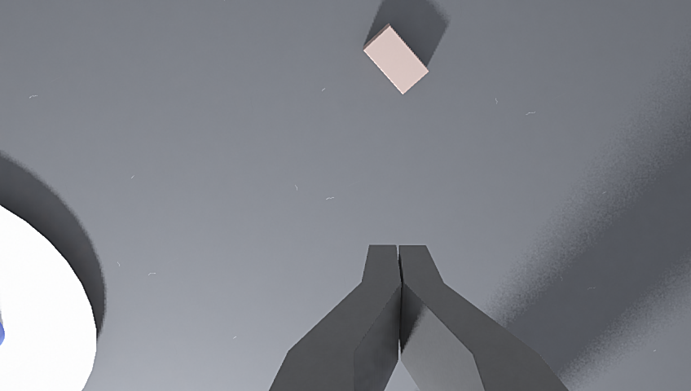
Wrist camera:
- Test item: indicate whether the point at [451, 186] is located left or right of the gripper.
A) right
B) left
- A)
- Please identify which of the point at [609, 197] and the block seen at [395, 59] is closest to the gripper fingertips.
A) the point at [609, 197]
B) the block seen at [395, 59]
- B)
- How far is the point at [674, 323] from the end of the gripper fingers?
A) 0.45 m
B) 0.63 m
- A)
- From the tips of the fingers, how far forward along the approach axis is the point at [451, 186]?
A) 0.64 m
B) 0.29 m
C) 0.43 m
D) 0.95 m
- B)
